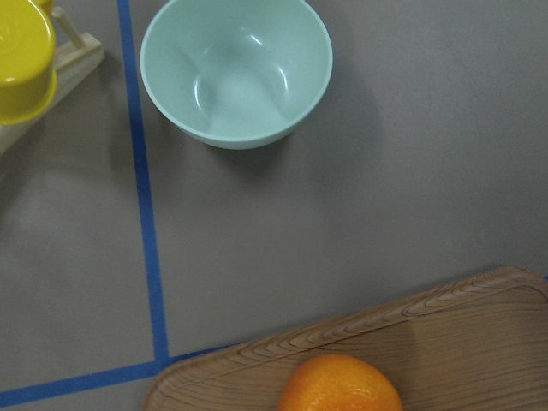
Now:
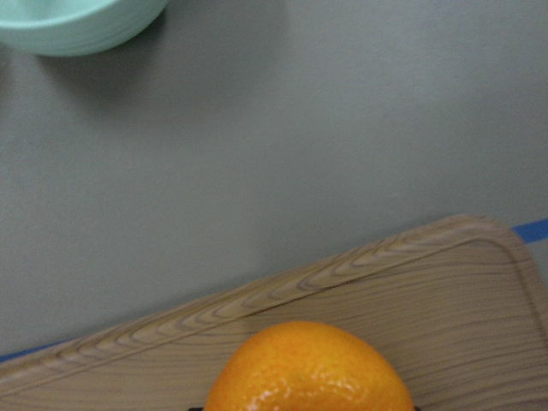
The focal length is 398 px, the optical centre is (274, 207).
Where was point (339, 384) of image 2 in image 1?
moved
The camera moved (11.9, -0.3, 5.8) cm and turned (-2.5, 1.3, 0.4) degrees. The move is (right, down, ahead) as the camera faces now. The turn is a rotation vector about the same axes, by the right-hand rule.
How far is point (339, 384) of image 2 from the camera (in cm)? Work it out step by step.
Same point in image 1: it moved, so can't triangulate
Depth ≈ 12.9 cm
